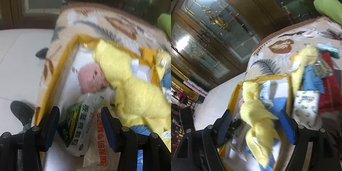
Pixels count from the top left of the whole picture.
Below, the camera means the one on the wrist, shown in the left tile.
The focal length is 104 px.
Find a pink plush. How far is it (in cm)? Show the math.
Location: (91, 78)
Endpoints: (83, 65), (96, 91)
Size in pixels = √((96 - 83)² + (91 - 65)²) = 29 px
True size ≈ 4.4 cm
Distance from the camera = focal length × true size / size in pixels = 104 × 4.4 / 29 = 15.8 cm
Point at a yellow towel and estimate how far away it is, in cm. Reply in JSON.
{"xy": [136, 95], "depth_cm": 10.8}
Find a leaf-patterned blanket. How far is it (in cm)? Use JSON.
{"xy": [114, 23], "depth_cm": 32.3}
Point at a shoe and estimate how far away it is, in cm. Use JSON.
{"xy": [22, 112], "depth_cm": 44.5}
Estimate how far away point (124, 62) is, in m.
0.139
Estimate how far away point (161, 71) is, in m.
0.183
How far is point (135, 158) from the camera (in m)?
0.045
